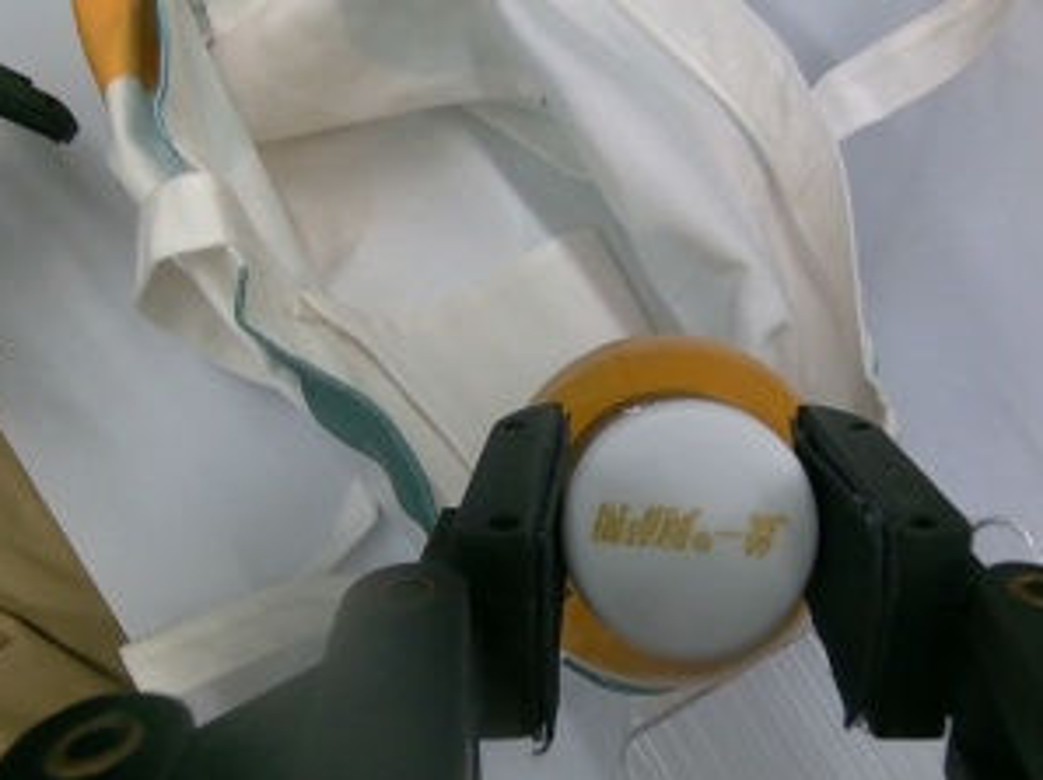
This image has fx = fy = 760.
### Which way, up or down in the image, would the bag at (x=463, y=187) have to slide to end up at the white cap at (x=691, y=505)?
down

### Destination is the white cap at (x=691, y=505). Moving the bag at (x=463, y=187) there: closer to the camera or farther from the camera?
closer

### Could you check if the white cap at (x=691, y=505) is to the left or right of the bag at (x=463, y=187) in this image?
right

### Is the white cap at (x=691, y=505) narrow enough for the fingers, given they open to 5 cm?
Yep

